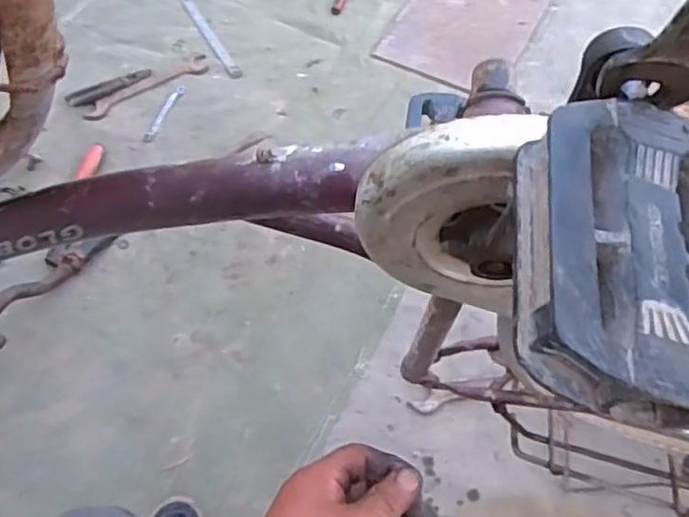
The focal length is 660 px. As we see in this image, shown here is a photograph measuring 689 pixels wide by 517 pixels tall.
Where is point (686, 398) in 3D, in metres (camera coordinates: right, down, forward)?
(0.083, 0.033, 0.168)

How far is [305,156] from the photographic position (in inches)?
17.12

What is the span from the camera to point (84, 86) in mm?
1233

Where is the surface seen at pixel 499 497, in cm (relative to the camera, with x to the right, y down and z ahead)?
(20.3, 31.4, 91.2)

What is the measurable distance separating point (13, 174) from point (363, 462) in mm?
882

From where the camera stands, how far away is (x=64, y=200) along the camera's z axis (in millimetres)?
511

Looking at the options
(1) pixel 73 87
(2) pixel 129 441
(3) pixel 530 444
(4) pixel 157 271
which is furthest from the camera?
(1) pixel 73 87

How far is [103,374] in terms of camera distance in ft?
3.266

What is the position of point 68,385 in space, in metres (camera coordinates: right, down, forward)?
(-0.412, 0.186, 0.981)

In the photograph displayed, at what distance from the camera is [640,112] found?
208 millimetres

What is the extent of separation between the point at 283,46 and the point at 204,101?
0.681 feet

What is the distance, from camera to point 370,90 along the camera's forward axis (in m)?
1.220

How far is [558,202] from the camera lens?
0.615ft

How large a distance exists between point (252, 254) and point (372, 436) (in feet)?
1.110

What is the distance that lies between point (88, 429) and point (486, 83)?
0.785 meters

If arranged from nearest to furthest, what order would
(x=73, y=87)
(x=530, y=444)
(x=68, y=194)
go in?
(x=68, y=194), (x=530, y=444), (x=73, y=87)

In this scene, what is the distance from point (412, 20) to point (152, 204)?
97.3cm

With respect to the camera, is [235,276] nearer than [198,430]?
No

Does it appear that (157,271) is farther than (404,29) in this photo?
No

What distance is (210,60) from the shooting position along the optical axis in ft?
4.122

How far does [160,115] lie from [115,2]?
0.314 m

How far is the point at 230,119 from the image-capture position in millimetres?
1203

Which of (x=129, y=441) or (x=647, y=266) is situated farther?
(x=129, y=441)
